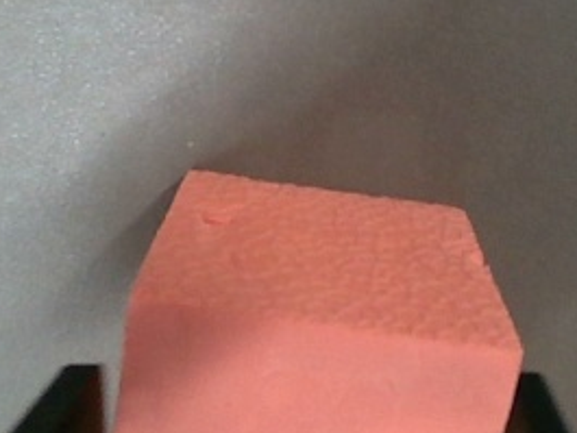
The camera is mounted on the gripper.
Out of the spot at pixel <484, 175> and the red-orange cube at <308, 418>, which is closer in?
red-orange cube at <308, 418>
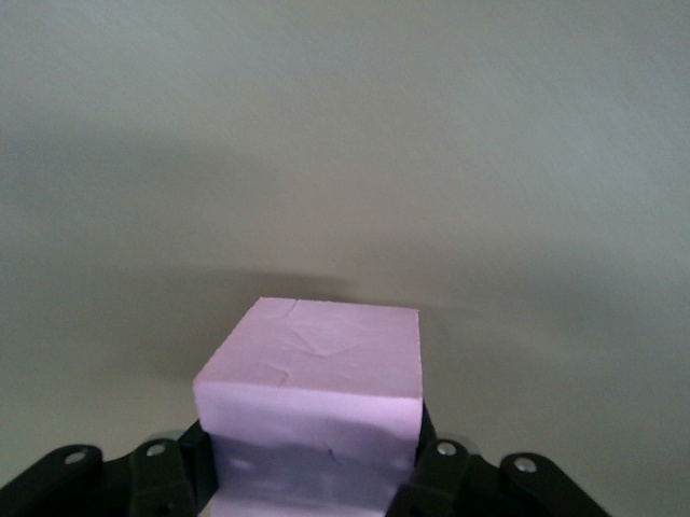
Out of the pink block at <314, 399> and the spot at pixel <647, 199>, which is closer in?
pink block at <314, 399>
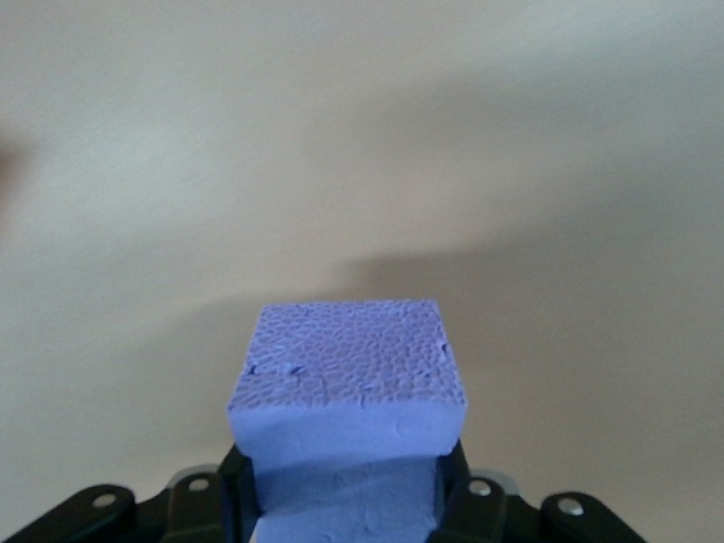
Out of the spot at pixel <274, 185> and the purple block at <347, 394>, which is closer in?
purple block at <347, 394>
